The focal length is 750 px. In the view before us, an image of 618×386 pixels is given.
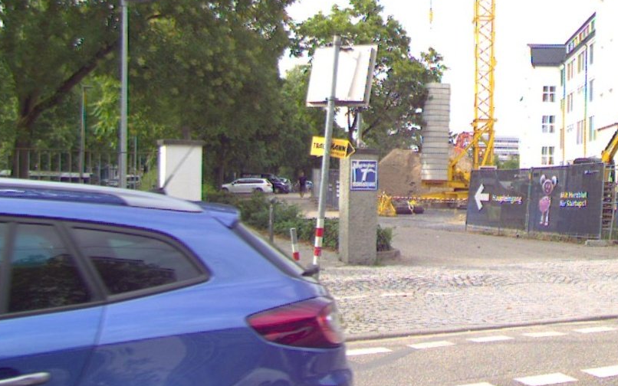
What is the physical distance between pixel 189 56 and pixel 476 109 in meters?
26.7

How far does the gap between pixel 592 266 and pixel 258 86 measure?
10.0 m

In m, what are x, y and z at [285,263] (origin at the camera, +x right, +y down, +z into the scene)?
(-0.08, 0.26, 2.94)

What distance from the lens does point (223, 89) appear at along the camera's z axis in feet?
60.1

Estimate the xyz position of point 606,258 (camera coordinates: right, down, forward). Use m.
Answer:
(5.69, 1.21, 13.80)

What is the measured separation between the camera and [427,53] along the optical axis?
42.3m

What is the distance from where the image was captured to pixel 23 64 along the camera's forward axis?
21.8 m

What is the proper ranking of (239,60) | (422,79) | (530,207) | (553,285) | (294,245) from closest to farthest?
(294,245), (553,285), (239,60), (530,207), (422,79)

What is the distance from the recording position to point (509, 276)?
11.7 meters

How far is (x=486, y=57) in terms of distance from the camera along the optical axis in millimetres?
41006

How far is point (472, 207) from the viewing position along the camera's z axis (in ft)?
77.6

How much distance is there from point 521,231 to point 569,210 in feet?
5.91

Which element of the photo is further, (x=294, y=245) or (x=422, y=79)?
(x=422, y=79)

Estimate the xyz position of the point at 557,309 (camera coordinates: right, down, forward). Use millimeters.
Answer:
(3063, 1392, 8950)

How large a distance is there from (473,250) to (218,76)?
743 cm

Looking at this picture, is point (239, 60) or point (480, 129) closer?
point (239, 60)

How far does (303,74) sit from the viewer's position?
9063mm

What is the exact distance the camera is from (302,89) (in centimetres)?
903

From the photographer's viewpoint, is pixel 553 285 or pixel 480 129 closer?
pixel 553 285

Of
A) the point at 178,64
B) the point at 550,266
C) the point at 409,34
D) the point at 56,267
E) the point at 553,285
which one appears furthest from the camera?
the point at 409,34

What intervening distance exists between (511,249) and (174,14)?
9248 millimetres

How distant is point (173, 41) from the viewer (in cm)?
1778

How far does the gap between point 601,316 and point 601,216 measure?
42.2 feet
